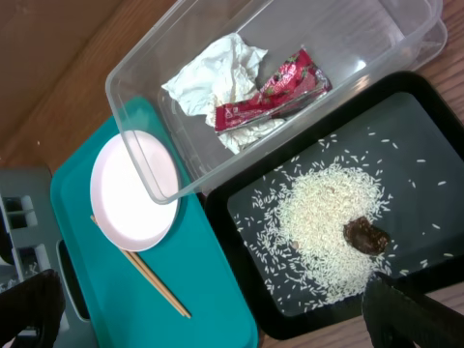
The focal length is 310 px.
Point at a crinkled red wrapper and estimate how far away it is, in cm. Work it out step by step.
Location: (297, 85)
Edge pixels: (227, 130), (318, 67)
Size in the image = √((318 − 227)² + (130 − 67)²) = 111 px
Actual size ≈ 12.2 cm
Distance from the camera = focal length × actual size / size in the image = 310 × 12.2 / 111 = 34.1 cm
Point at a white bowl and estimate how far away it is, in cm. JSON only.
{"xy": [133, 220], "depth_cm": 50.6}
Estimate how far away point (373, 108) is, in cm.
32.8
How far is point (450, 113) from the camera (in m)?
0.29
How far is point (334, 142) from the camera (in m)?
0.35
